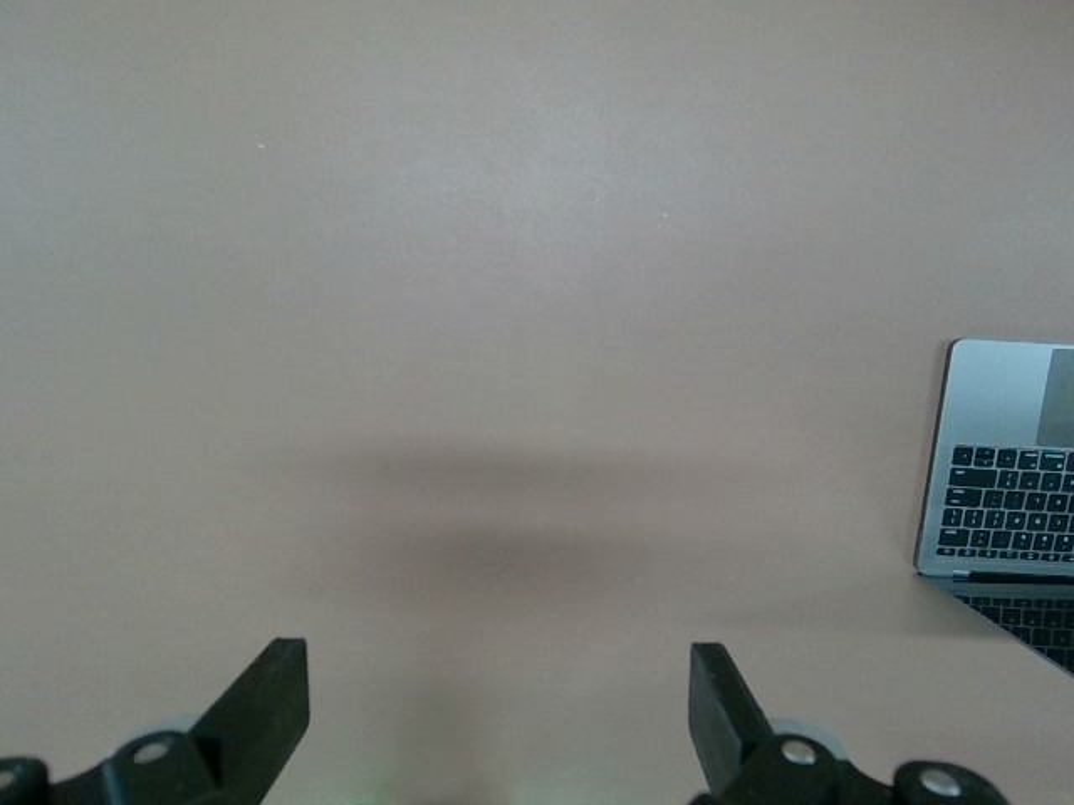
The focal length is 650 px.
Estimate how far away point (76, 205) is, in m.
0.524
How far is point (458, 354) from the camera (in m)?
0.546
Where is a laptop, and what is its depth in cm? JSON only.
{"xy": [997, 512], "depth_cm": 56.6}
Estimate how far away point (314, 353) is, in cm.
54.5
